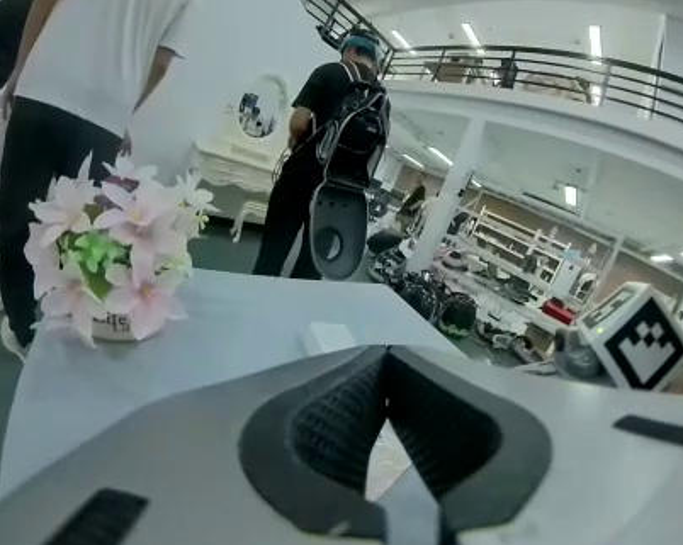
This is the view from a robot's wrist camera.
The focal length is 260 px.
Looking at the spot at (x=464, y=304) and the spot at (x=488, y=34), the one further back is the spot at (x=488, y=34).
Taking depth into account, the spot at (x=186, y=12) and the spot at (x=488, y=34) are 22ft apart.
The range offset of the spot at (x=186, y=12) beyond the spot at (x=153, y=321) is 3ft.
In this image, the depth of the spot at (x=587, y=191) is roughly 10ft.
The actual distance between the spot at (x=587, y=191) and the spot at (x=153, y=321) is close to 17ft.
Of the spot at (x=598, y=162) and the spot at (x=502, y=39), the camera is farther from the spot at (x=502, y=39).
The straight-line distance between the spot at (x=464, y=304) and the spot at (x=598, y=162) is 9ft.
